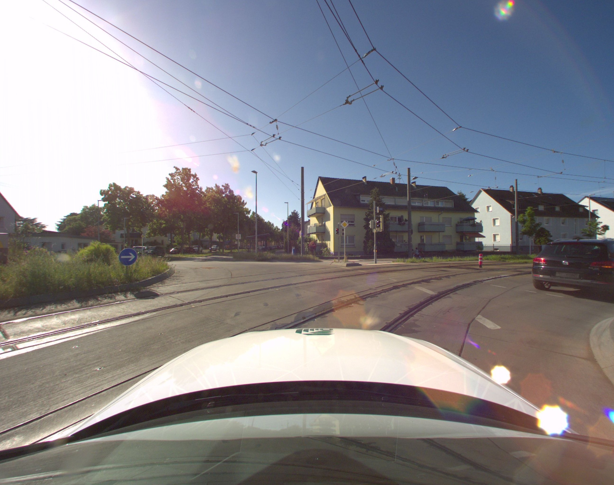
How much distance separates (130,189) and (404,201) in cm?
4353

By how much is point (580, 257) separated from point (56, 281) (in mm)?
14217

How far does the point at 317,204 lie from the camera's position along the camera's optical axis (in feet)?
121

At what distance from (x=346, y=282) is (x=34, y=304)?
8.56 m

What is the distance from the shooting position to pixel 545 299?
6.25m

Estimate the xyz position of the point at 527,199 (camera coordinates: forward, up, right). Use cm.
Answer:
(4386, 794, 4135)

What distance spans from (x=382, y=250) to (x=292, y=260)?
1141 cm

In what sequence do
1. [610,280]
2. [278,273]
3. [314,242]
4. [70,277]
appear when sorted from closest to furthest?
[610,280], [70,277], [278,273], [314,242]

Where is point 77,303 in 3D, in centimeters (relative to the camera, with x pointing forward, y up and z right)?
(560, -150, -569)

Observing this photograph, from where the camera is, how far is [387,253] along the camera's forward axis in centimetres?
2664

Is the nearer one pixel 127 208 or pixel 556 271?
pixel 556 271

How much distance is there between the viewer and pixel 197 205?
1460 inches

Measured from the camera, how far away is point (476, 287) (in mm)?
7697

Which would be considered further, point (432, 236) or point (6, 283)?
point (432, 236)

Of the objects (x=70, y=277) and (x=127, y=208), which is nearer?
(x=70, y=277)

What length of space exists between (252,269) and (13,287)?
8040 mm

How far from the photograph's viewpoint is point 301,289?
295 inches

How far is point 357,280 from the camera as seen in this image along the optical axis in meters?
9.15

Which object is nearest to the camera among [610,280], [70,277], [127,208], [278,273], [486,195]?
[610,280]

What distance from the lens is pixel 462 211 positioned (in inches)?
1394

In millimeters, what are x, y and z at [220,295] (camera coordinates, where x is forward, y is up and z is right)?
(6646, -1564, -2622)

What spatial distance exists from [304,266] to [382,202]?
16.5 m

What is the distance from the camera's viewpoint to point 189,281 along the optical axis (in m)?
8.60
